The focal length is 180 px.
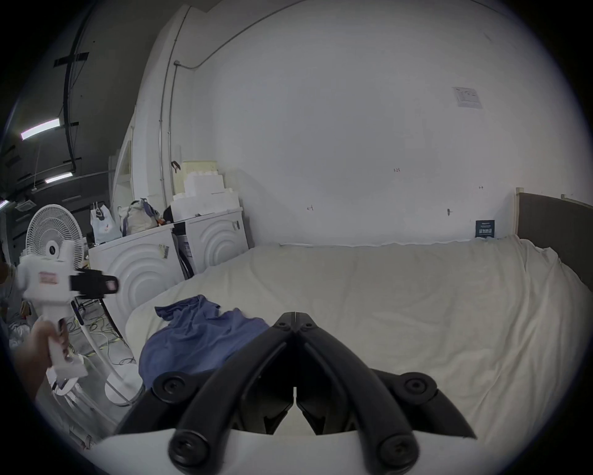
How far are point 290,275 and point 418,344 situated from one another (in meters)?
0.59

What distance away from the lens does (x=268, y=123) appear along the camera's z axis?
4.181 ft

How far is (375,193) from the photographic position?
1053 mm

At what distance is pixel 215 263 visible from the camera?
120.3 cm

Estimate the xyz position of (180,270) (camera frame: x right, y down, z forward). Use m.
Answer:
(-0.743, 0.207, 0.957)

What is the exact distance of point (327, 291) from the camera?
59.5 cm

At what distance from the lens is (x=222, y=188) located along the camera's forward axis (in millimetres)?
1345

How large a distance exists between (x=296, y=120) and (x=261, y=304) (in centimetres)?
128.3

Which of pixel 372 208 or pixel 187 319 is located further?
pixel 372 208

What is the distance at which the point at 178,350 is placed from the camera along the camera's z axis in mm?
353

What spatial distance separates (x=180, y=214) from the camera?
1019 millimetres

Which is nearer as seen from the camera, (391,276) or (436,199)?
(391,276)

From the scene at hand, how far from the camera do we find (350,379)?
4.8 cm

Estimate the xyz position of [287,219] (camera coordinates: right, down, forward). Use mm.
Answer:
(-76, -153, 1423)

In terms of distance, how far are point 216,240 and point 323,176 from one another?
2.978ft

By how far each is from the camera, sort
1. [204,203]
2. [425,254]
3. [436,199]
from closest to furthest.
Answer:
[425,254], [436,199], [204,203]

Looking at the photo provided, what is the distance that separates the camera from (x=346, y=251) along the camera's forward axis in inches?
38.30

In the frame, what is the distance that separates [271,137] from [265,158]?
19.1cm

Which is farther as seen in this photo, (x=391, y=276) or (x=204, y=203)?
(x=204, y=203)

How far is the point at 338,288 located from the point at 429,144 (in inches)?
41.19

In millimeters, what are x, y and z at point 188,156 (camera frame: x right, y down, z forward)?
(-1340, -1008, 1764)

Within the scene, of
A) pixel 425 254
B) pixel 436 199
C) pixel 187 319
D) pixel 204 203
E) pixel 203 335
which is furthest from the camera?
pixel 204 203

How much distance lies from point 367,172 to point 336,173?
0.21 m
